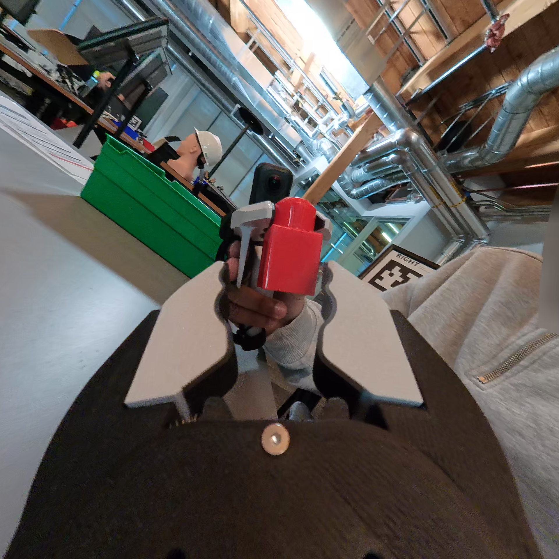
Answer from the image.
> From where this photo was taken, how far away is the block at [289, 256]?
Depth: 0.134 m.
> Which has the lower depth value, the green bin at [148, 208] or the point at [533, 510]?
The point at [533, 510] is nearer the lens.
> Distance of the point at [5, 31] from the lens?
I'd estimate 3.283 m.
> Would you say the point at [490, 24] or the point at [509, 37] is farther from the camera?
I'd go with the point at [509, 37].
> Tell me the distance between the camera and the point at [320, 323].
Roughly 0.349 m from the viewpoint.
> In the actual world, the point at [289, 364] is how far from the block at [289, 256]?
That's roughly 0.230 m.
